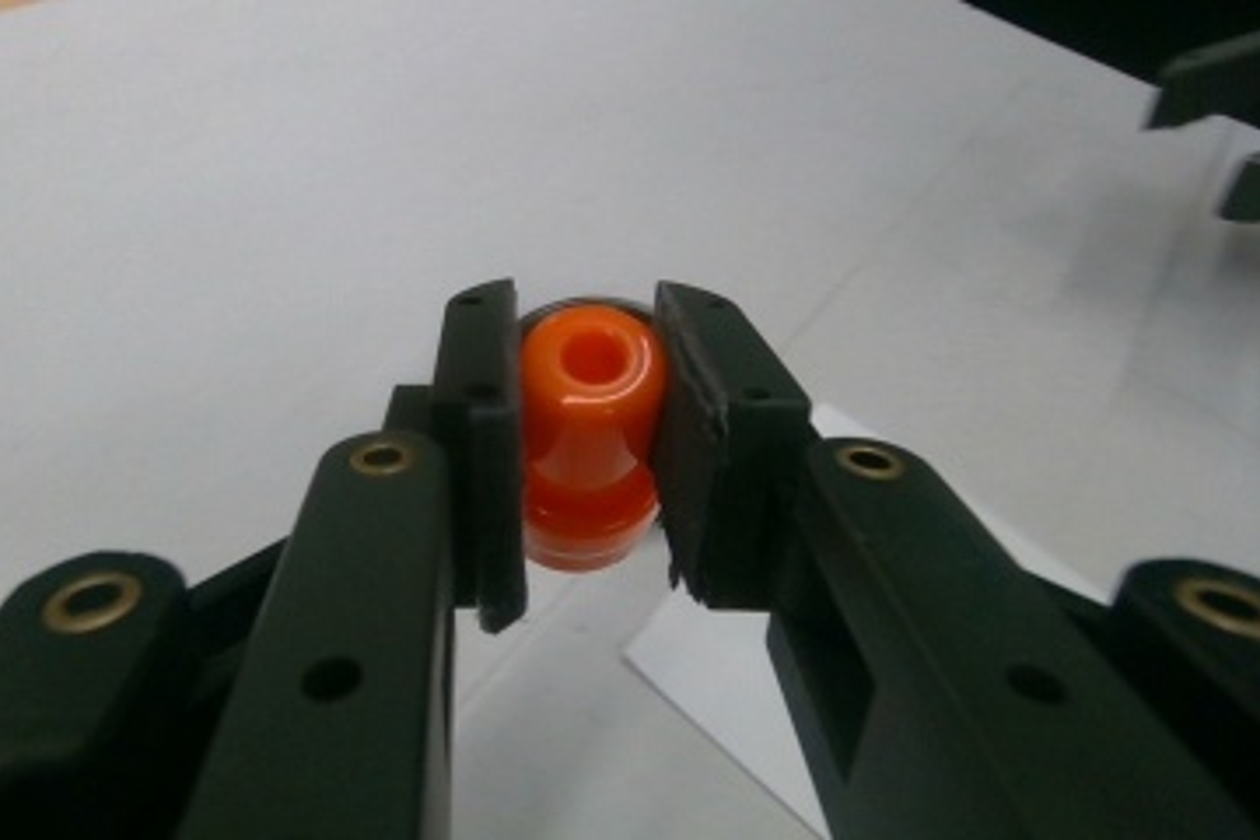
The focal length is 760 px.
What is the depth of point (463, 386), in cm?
8.4
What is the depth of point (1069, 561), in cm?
20.7
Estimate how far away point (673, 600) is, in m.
0.18
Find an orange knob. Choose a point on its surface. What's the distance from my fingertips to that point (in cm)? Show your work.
Where the fingertips would meet: at (565, 387), depth ≈ 10.8 cm
Orange knob: at (589, 351), depth ≈ 10.6 cm
Forward = object depth - fingertip depth = 10.6 - 10.8 = -0.2 cm
Right of the fingertips ≈ 0.3 cm
Down from the fingertips ≈ -0.5 cm
Straight-line distance = √(forward² + right² + down²) = √((-0.2)² + 0.3² + (-0.5)²) = 0.6 cm
